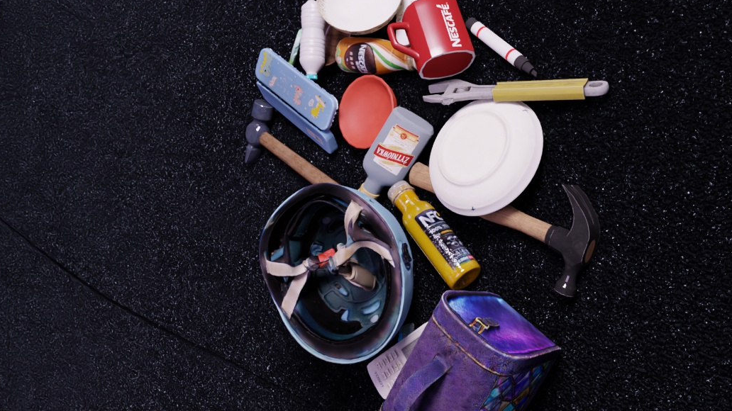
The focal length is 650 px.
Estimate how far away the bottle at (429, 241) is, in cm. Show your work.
Edge pixels: (394, 184), (471, 283)
Real size across the view ≈ 18.8 cm
Size in pixels = √((471 − 394)² + (283 − 184)²) = 125 px
Distance from the camera = focal length × real size / size in pixels = 650 × 18.8 / 125 = 97.8 cm
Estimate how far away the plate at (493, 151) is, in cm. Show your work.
Edge pixels: (484, 100), (484, 215)
Real size across the view ≈ 16.0 cm
Size in pixels = 215 − 100 = 115 px
Distance from the camera = focal length × real size / size in pixels = 650 × 16.0 / 115 = 90.4 cm
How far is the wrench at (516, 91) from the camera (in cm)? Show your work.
Edge pixels: (422, 96), (608, 89)
Real size across the view ≈ 25.8 cm
Size in pixels = √((608 − 422)² + (96 − 89)²) = 186 px
Distance from the camera = focal length × real size / size in pixels = 650 × 25.8 / 186 = 90.2 cm
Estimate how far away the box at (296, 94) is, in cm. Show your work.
Edge pixels: (255, 75), (337, 143)
Real size across the view ≈ 18.7 cm
Size in pixels = √((337 − 255)² + (143 − 75)²) = 107 px
Distance from the camera = focal length × real size / size in pixels = 650 × 18.7 / 107 = 113.6 cm
